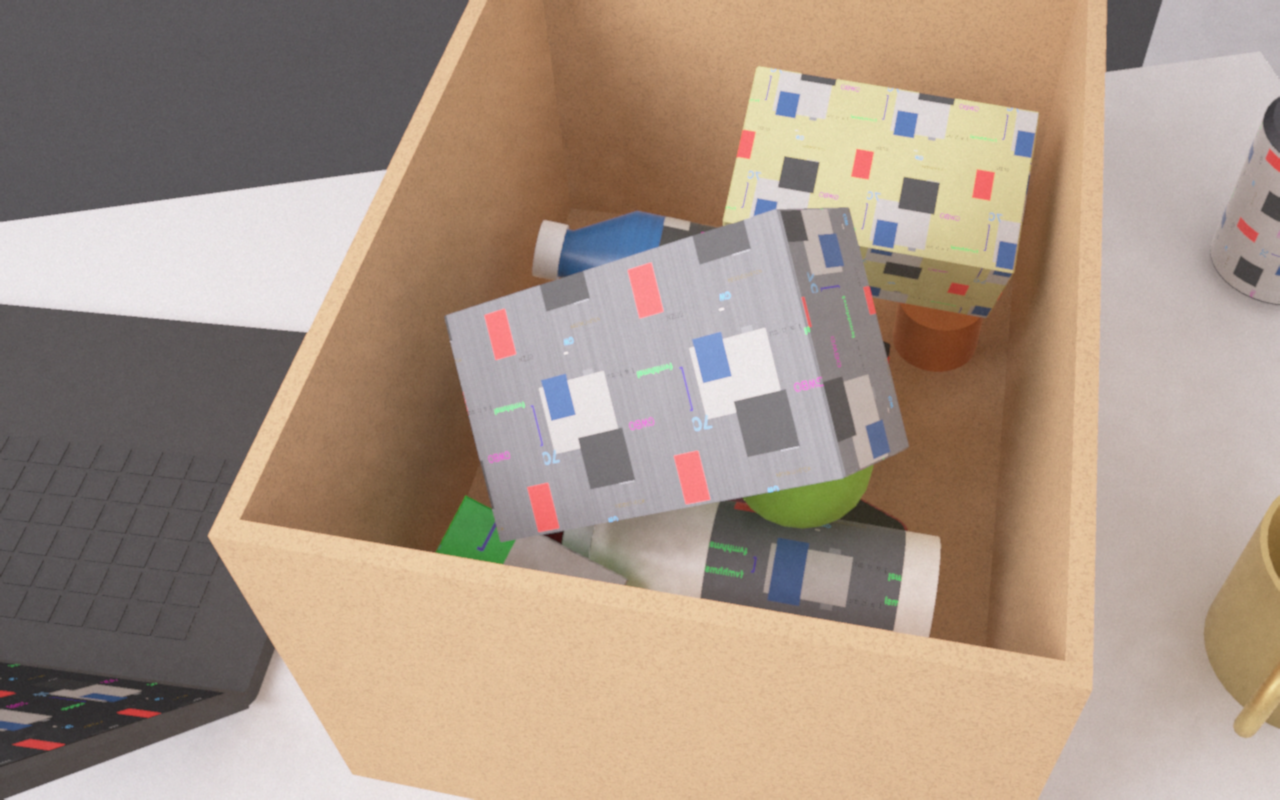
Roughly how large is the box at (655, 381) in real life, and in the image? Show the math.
Actual size ≈ 17.0 cm
Edge pixels: (472, 427), (878, 326)
Apparent size = √((878 − 472)² + (427 − 326)²) = 418 px
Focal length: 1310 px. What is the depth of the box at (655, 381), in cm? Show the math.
Distance = focal length × actual size ÷ apparent size = 1310 × 17.0 ÷ 418 = 53.3 cm
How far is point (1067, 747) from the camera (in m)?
0.62
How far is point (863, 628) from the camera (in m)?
0.42
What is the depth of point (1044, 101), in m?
0.71
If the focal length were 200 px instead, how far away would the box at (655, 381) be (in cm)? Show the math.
Distance = focal length × actual size ÷ apparent size = 200 × 17.0 ÷ 418 = 8.1 cm
